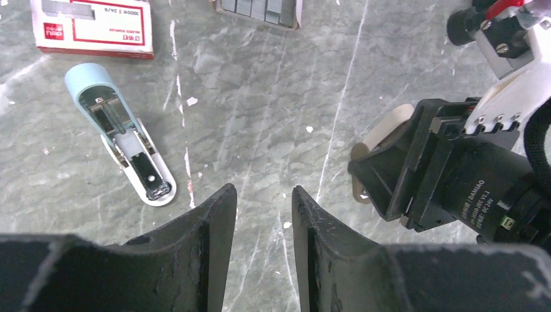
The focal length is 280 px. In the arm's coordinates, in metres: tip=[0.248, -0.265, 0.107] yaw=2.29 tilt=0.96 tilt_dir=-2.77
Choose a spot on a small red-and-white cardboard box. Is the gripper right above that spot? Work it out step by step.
Small red-and-white cardboard box: pixel (88, 27)
Going straight down, the gripper lands at: (217, 176)
Gap right in the picture ≈ -0.091 m
Gap up in the picture ≈ 0.102 m
Picture right, in the arm's axes = (cos(yaw), sin(yaw)) = (cos(2.29), sin(2.29)) = (-0.659, 0.752)
Picture up, in the arm's axes = (-sin(yaw), cos(yaw)) = (-0.752, -0.659)
Move = gap right * picture right + gap up * picture up = -0.091 * (-0.659, 0.752) + 0.102 * (-0.752, -0.659) = (-0.017, -0.136) m
New position = tip + move = (0.248, -0.265) + (-0.017, -0.136) = (0.231, -0.401) m
Distance to move = sqrt((-0.017)^2 + (-0.136)^2) = 0.137 m
Lined up (within 0.02 m)? 0.137 >= 0.02, so no
